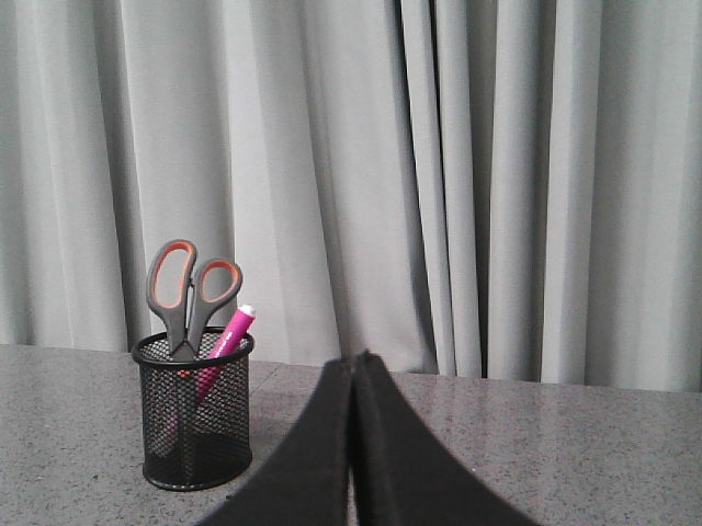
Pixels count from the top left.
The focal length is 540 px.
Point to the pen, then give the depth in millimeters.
[227, 336], 430 millimetres
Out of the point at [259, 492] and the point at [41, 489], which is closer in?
the point at [259, 492]
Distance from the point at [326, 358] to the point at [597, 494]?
341 millimetres
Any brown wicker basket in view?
no
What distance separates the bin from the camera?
395 millimetres
